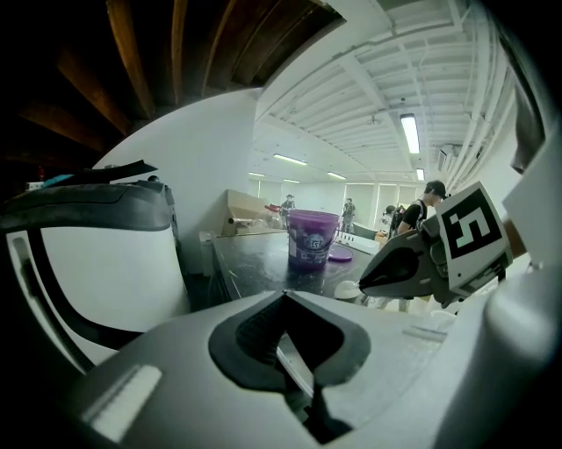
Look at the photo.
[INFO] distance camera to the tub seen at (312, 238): 1.2 feet.
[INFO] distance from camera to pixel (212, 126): 3.7 feet.
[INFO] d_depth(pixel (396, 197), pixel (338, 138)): 5.3 feet.
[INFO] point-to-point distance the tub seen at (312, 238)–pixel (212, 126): 5.1 feet.
